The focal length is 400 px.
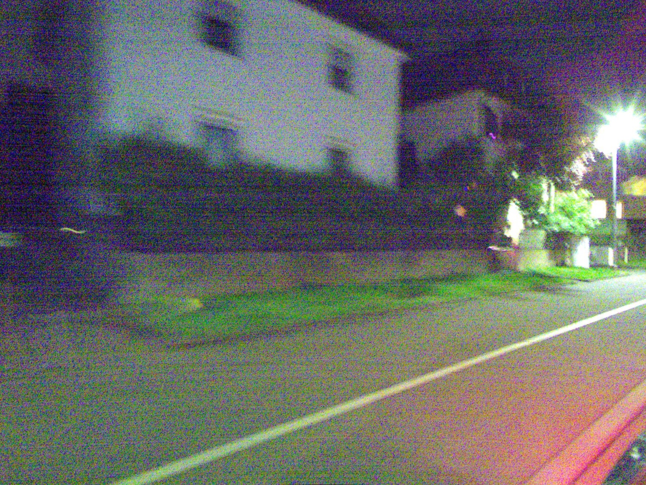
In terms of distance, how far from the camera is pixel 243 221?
8.24 meters

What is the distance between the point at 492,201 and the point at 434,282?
16.0ft

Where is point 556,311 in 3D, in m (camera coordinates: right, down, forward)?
(4.66, 1.31, 7.96)

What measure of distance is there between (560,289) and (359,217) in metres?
6.07

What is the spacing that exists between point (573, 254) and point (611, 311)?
1327cm

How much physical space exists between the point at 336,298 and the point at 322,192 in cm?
243

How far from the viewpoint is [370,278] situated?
10.5 meters

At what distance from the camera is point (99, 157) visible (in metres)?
6.52

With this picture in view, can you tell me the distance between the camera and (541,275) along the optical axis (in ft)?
44.5

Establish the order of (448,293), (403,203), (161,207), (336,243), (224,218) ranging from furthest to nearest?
(403,203) > (336,243) > (448,293) > (224,218) > (161,207)

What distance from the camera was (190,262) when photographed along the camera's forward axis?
24.7 ft

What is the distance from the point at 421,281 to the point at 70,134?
10.8m

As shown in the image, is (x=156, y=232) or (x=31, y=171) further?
(x=31, y=171)

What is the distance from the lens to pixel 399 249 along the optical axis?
446 inches

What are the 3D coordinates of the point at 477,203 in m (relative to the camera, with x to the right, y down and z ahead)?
(5.04, -1.24, 13.03)

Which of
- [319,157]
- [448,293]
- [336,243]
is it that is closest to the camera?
[448,293]

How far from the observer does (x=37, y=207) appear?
2009 centimetres

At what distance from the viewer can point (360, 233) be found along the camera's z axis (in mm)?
10334

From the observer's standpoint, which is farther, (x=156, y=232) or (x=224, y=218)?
(x=224, y=218)

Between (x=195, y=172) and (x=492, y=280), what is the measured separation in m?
8.47

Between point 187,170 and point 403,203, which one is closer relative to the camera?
point 187,170

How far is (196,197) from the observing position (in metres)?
7.24

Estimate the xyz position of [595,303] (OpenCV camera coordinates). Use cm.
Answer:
(612, 132, 893)
